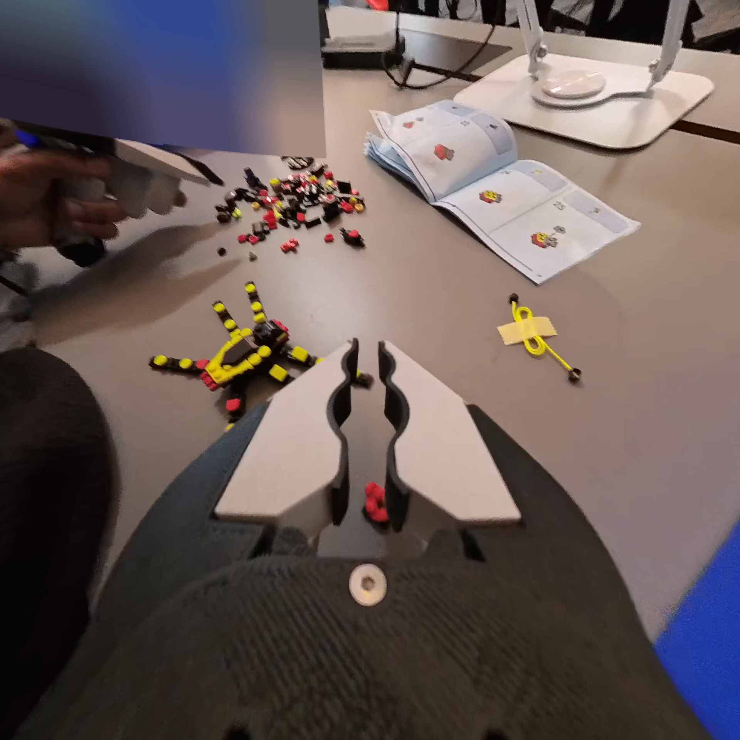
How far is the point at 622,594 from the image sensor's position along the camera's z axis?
0.173 ft

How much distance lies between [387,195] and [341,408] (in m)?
0.28

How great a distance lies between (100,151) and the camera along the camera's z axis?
0.789 feet

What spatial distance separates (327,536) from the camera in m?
0.16

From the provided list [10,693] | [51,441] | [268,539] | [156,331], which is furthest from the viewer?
[156,331]

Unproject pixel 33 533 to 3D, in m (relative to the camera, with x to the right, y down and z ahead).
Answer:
(-0.169, 0.083, 0.156)

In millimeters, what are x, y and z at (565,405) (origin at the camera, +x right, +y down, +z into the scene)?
(114, 21, 181)

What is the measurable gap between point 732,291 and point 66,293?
54.8 cm

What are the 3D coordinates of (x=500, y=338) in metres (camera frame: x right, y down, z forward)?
(0.088, -0.021, 0.210)

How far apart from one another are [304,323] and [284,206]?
156 mm

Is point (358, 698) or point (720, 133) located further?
point (720, 133)

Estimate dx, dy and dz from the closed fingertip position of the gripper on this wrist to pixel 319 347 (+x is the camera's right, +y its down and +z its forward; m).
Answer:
(-0.038, -0.003, 0.077)

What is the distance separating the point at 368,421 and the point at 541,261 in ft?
0.59

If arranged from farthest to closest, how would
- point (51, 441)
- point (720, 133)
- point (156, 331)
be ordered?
point (720, 133) → point (156, 331) → point (51, 441)

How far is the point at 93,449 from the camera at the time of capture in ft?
0.65

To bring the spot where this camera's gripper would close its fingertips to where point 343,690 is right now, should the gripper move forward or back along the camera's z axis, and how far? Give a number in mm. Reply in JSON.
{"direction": "back", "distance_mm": 113}

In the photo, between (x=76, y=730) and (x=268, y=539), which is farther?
(x=268, y=539)

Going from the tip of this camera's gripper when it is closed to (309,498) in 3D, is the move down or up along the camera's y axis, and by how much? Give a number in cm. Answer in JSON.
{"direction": "down", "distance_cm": 4.2}

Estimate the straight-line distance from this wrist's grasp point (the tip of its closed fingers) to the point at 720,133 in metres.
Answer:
0.40

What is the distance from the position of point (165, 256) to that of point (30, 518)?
25.1 centimetres

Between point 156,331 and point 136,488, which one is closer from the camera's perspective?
point 136,488

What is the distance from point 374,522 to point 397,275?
0.18 meters

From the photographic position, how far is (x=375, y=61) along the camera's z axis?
0.48m

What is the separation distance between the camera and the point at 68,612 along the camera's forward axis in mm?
157

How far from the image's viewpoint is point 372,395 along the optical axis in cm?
20.3

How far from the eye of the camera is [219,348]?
24.3 centimetres

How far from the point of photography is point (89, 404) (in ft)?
0.72
